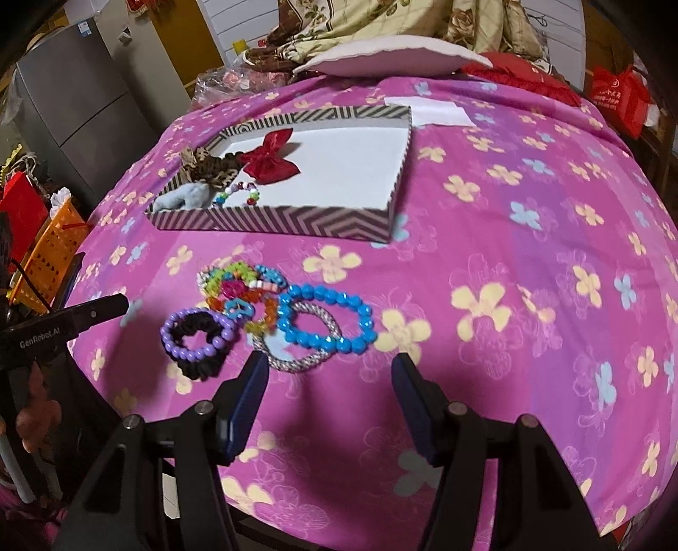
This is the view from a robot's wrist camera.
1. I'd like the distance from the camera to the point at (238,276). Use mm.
about 211 millimetres
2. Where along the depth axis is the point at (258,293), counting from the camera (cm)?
about 19.6 centimetres
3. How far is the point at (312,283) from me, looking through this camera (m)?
about 0.202 metres
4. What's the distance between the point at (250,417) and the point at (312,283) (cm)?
about 12.8 centimetres
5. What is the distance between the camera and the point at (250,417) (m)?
about 0.086 metres
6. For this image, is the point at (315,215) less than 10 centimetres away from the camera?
no
